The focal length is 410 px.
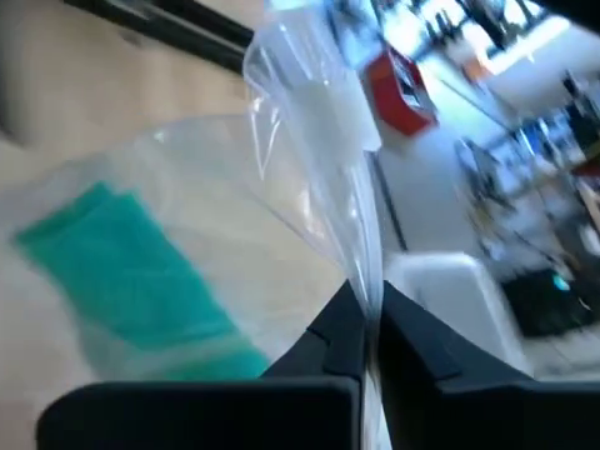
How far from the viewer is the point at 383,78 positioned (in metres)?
2.610

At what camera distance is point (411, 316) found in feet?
0.261

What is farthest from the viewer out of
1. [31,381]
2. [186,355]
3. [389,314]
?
[186,355]

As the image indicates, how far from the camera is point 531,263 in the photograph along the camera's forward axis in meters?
2.885

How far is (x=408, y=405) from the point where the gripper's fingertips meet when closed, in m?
0.041

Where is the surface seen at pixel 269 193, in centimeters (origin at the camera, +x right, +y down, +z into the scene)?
(-3.5, -3.8, 48.2)

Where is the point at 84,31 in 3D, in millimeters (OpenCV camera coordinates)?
(-207, -186, 405)

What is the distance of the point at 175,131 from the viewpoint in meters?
0.428

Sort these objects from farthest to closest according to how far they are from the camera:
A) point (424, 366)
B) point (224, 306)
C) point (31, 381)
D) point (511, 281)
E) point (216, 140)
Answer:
point (511, 281) > point (216, 140) > point (224, 306) > point (31, 381) > point (424, 366)

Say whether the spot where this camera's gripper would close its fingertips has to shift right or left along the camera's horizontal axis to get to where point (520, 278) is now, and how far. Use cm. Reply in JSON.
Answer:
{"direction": "right", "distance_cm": 156.1}

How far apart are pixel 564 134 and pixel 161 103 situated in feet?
11.046

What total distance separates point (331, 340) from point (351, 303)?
0.063ft

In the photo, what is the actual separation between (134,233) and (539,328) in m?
3.150

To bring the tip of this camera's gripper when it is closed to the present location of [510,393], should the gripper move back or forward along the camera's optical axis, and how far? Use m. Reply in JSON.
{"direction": "back", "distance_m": 0.071}

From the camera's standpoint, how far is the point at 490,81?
13.916ft

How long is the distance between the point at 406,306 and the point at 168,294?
299 mm

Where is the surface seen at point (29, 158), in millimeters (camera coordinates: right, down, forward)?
(-206, -51, 324)

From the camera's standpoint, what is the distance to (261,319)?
1.311 feet

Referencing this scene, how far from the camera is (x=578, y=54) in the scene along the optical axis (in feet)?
12.522

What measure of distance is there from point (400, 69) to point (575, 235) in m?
1.720

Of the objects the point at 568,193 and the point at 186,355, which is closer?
the point at 186,355

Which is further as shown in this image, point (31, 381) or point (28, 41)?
point (28, 41)

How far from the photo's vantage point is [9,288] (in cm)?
28.0

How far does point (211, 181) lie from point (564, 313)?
301.9 cm

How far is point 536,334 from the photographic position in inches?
110.30

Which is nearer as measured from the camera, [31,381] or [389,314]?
[389,314]

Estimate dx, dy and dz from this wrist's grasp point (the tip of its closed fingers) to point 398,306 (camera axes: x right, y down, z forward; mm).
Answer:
(2, -1, -23)
